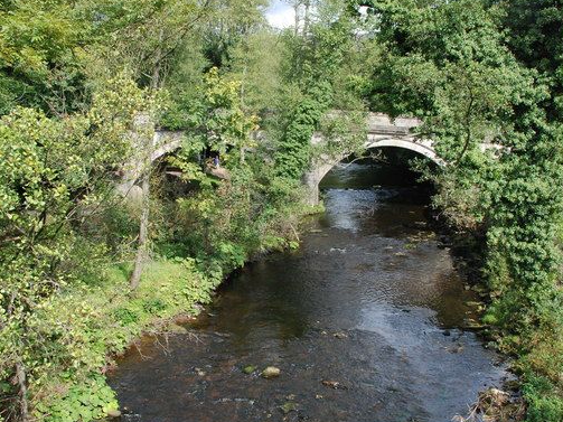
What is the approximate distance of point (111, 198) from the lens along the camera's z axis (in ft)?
48.8

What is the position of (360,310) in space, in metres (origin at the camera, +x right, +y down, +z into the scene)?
(3.11, 3.91, 20.07)

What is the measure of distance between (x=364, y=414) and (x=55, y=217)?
924 cm

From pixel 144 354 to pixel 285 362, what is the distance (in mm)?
4536

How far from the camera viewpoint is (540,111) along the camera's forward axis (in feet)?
51.8

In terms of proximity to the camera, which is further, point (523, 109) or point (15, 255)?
point (523, 109)

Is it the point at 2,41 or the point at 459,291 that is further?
the point at 459,291

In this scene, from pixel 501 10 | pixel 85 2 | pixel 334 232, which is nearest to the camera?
pixel 501 10

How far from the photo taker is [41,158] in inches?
387

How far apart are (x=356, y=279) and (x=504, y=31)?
11903mm

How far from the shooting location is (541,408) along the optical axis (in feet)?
40.3

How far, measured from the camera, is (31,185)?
863 centimetres

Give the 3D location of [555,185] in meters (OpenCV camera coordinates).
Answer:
(8.44, -0.79, 15.91)

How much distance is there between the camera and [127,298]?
17.8 m

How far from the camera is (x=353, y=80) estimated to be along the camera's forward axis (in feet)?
78.6

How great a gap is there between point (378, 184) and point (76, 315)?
38290mm

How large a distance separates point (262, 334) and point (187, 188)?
12674mm

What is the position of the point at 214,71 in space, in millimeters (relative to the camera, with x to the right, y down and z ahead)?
(-2401, -4993, 18060)

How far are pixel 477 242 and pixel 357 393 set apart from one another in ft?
47.4

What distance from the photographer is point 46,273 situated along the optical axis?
10579 millimetres

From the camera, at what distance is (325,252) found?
26932 mm

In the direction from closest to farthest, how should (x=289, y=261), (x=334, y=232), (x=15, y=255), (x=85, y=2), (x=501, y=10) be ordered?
(x=15, y=255) → (x=501, y=10) → (x=85, y=2) → (x=289, y=261) → (x=334, y=232)

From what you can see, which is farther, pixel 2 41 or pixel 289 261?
pixel 289 261
